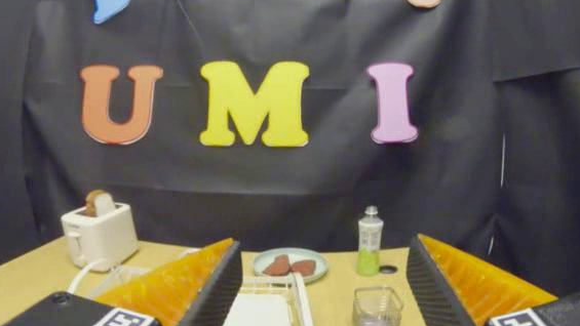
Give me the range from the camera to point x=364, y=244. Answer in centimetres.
77.9

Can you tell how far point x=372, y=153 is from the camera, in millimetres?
1043

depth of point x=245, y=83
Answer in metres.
1.007

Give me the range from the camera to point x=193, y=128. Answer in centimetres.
101.2

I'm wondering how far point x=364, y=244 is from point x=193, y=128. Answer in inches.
25.2

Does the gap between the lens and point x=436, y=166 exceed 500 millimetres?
Yes.

